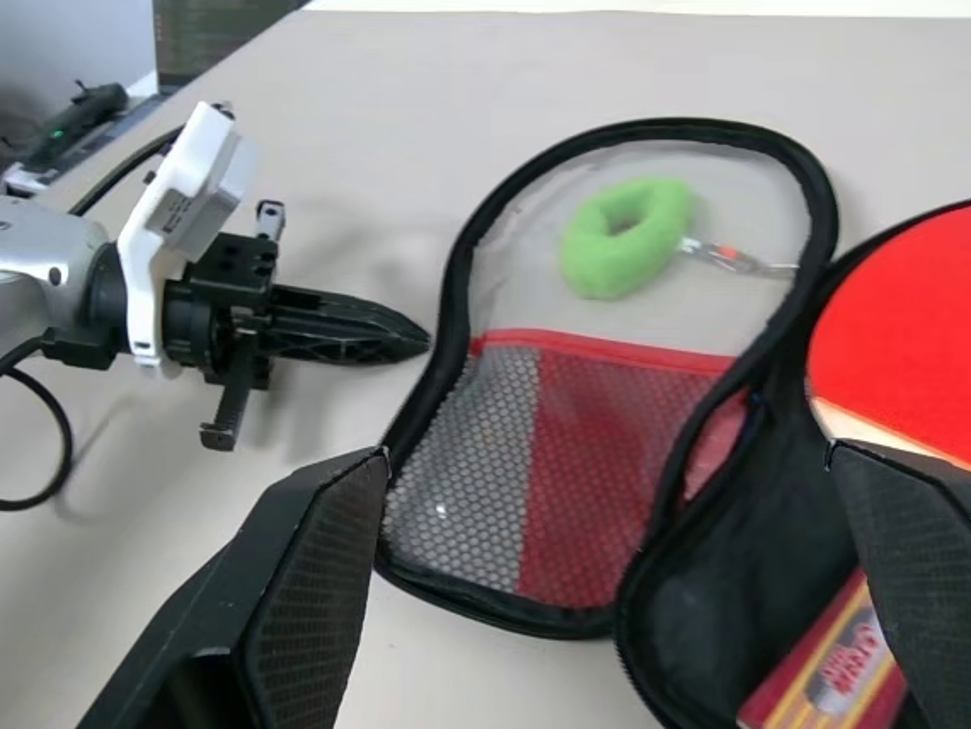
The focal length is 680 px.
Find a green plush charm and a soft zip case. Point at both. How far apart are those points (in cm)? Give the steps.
Green plush charm: pixel (622, 237), depth ~ 32.2 cm
Soft zip case: pixel (626, 285), depth ~ 31.7 cm
Gap across the image ~ 2.4 cm
Depth gap = 32.2 - 31.7 = 0.5 cm
Total distance = sqrt(gap across the image**2 + depth gap**2) = sqrt(2.4**2 + 0.5**2) = 2.5 cm
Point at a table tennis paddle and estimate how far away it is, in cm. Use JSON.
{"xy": [951, 339], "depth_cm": 24.2}
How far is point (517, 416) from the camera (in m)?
0.29
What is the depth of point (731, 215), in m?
0.34
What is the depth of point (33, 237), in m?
0.28
